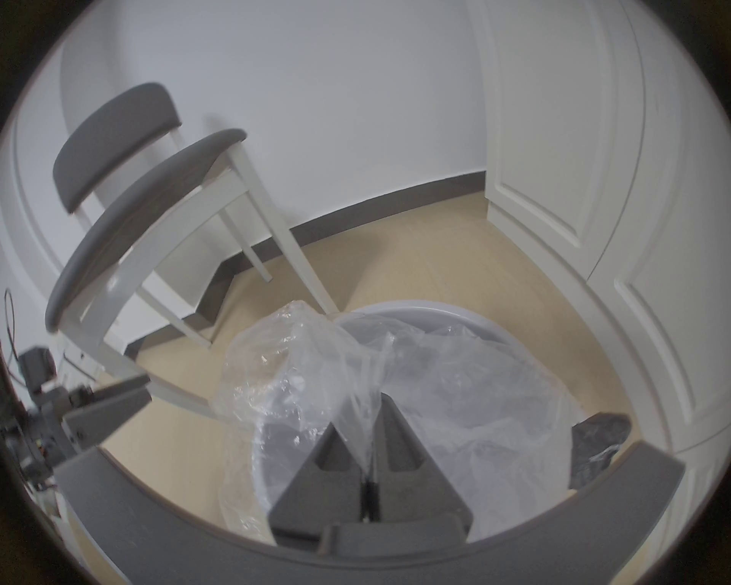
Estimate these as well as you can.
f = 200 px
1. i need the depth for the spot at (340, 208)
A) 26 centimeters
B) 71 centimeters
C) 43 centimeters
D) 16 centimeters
B) 71 centimeters
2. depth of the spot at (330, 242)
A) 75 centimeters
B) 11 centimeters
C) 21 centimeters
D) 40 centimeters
A) 75 centimeters
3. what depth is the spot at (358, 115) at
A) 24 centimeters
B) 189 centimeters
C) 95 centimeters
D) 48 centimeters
D) 48 centimeters
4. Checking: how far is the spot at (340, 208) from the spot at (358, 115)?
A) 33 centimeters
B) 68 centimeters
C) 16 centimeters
A) 33 centimeters
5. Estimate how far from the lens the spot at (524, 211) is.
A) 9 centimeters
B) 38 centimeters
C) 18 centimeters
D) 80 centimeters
B) 38 centimeters
